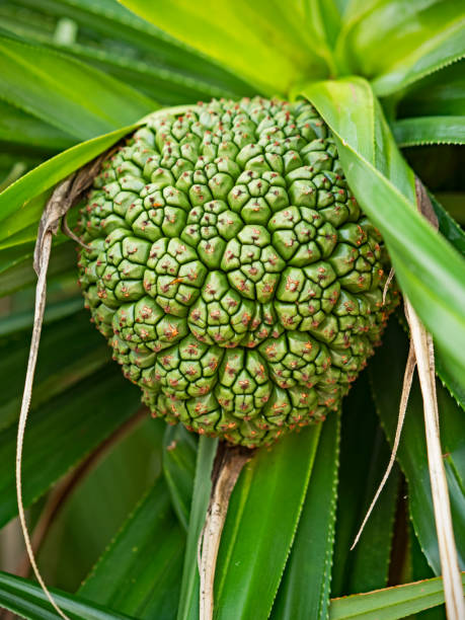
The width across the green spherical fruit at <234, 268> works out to 190 mm.
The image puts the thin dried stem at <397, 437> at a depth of 459 mm.
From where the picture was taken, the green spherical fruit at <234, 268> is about 493 mm away.
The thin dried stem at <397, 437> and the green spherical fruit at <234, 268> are 126 mm apart.
